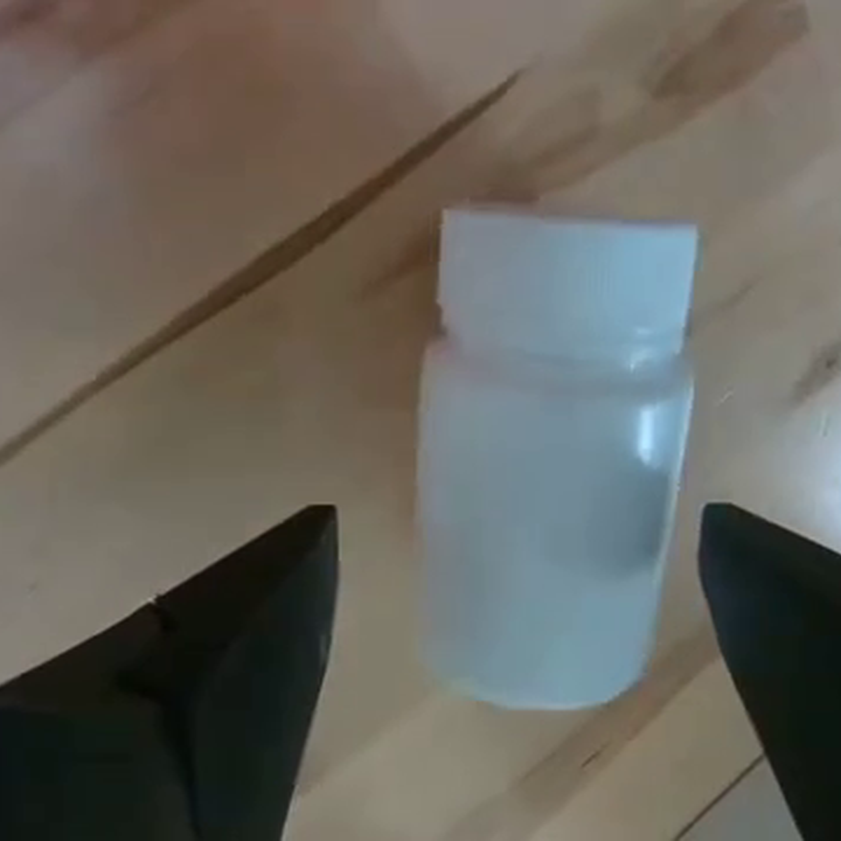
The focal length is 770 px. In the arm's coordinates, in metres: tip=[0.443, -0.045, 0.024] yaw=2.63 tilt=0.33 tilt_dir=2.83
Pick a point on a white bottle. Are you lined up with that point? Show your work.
White bottle: pixel (554, 468)
Going straight down, the gripper lands at: (537, 545)
Offset right in the image ≈ -0.001 m
Offset up in the image ≈ 0.013 m
Image right, in the arm's axes = (cos(yaw), sin(yaw)) = (cos(2.63), sin(2.63)) = (-0.872, 0.490)
Image up, in the arm's axes = (-sin(yaw), cos(yaw)) = (-0.490, -0.872)
Move = offset right × image right + offset up × image up = -0.001 × (-0.872, 0.490) + 0.013 × (-0.490, -0.872) = (-0.005, -0.012) m
Goal = tip + move = (0.443, -0.045) + (-0.005, -0.012) = (0.438, -0.057) m
Length of the move = √((-0.005)² + (-0.012)²) = 0.013 m
Lined up (within 0.02 m)? 0.013 < 0.02, so yes
